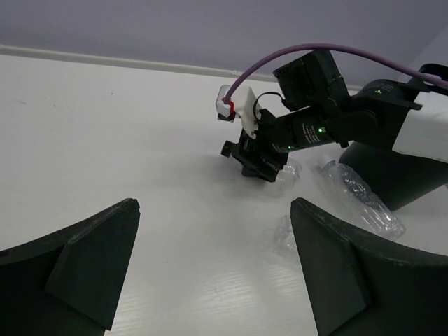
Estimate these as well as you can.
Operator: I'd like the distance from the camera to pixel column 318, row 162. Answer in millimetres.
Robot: The camera is 625 millimetres from pixel column 318, row 162.
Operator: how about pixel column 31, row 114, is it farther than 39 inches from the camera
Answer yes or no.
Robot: no
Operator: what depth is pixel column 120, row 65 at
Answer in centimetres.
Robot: Looks like 64.4 centimetres.
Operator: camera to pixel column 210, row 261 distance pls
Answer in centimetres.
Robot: It's roughly 42.8 centimetres from the lens.
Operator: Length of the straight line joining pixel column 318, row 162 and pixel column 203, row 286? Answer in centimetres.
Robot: My estimate is 38.1 centimetres.
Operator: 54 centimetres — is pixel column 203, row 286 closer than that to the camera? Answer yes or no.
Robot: yes
